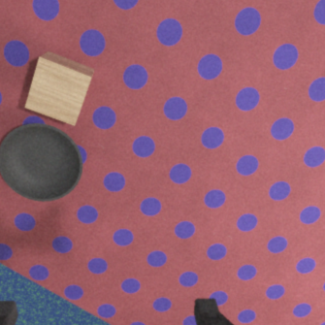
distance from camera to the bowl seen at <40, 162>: 39 centimetres.
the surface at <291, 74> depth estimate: 39 centimetres.
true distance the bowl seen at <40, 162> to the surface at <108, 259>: 15 centimetres.
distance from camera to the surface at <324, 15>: 37 centimetres.
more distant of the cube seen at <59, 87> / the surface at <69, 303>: The surface at <69, 303>.
